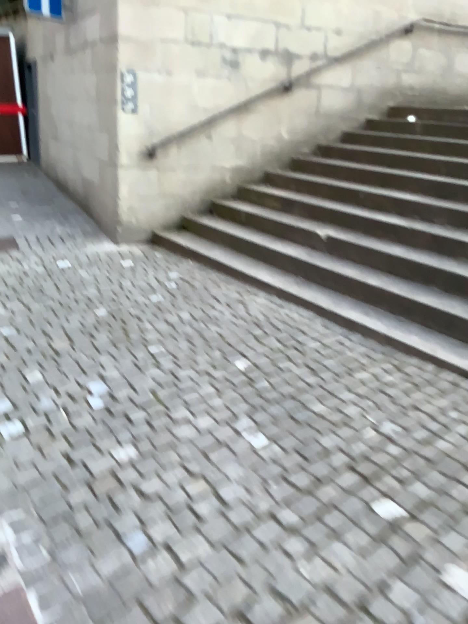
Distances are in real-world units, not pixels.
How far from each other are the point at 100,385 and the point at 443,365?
1916mm

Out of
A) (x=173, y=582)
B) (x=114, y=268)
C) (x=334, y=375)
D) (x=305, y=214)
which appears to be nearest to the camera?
(x=173, y=582)

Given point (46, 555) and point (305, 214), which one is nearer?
point (46, 555)

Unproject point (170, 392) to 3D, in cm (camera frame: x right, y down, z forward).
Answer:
(-32, 44, 260)

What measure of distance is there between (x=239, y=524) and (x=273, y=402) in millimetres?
817

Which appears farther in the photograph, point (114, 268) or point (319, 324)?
point (114, 268)

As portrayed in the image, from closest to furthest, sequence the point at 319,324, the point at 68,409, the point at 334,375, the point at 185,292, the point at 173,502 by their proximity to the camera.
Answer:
the point at 173,502, the point at 68,409, the point at 334,375, the point at 319,324, the point at 185,292

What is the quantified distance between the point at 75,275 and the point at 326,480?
9.99 feet

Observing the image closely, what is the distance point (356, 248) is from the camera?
418cm

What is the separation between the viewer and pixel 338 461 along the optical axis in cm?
212

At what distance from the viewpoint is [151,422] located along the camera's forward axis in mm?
2350

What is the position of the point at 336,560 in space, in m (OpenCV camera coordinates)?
(0.33, 0.82, 1.66)

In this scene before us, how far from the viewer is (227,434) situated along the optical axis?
2277 millimetres

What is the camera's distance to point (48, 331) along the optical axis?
3287 millimetres

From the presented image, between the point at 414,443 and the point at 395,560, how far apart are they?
0.68m

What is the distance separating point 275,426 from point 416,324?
1447 mm

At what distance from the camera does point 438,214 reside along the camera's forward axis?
424 centimetres

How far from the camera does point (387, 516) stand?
1833 mm

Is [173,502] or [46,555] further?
[173,502]

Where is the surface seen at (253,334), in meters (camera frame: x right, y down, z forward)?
(0.13, 0.19, 3.33)

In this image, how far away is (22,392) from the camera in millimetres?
2549

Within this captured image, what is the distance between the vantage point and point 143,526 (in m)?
1.79

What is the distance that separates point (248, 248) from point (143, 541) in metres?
3.19
